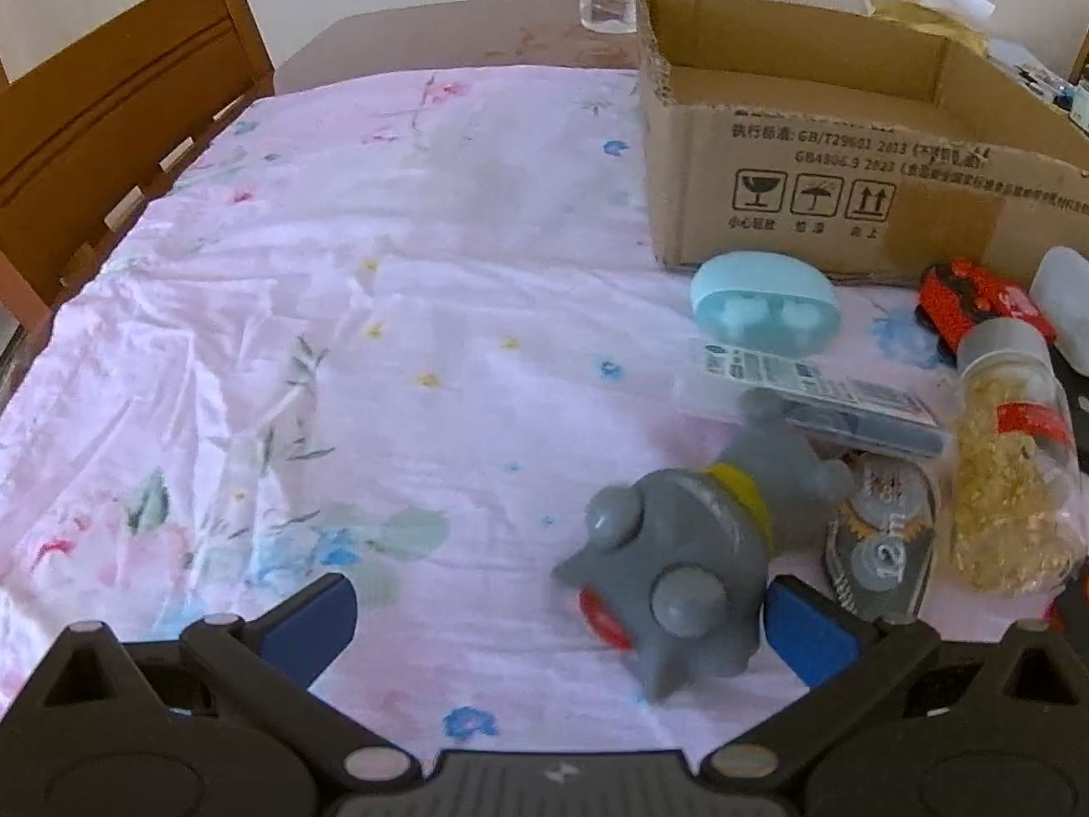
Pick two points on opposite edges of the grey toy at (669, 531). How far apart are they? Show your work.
Actual size ~ 4.7 cm
Edges: (602, 490), (765, 591)
Apparent size = sqrt((765 - 602)**2 + (591 - 490)**2) = 192 px
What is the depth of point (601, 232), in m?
0.28
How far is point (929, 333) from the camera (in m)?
0.23
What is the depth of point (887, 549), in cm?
16.3
